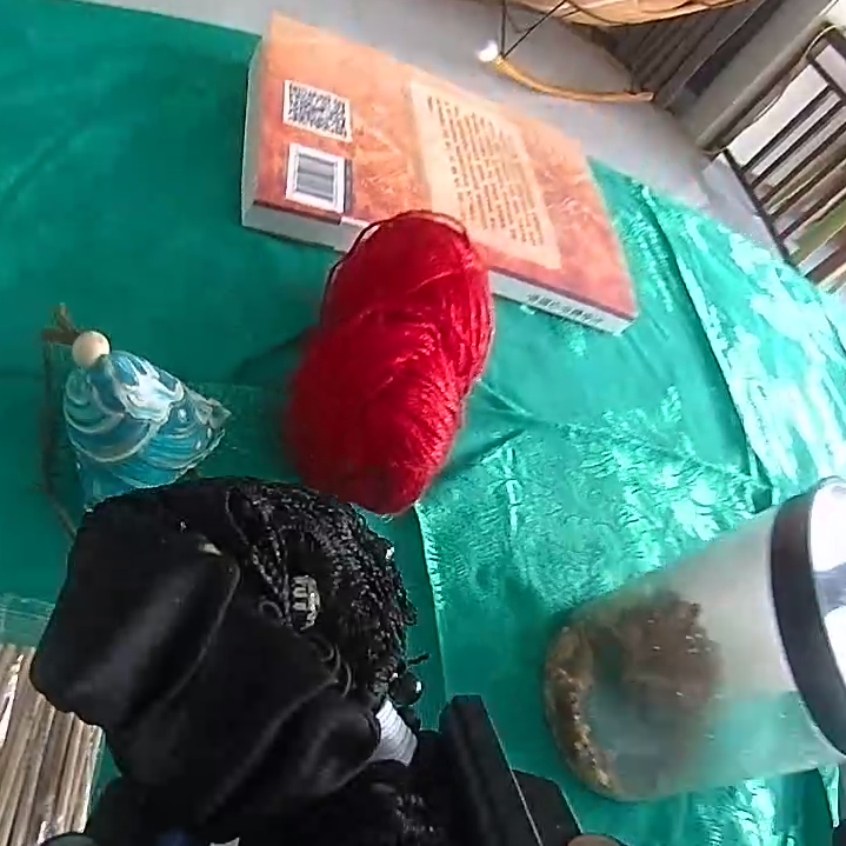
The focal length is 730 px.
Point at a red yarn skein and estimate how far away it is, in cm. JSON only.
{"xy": [397, 365], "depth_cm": 21.4}
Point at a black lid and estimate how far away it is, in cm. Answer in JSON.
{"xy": [804, 625], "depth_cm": 16.2}
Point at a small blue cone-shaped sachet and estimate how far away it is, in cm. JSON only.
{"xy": [132, 424], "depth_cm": 19.5}
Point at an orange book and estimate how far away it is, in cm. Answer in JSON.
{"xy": [438, 159], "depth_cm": 32.0}
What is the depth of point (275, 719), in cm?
8.9
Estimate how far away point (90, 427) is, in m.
0.20
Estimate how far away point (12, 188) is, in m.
0.25
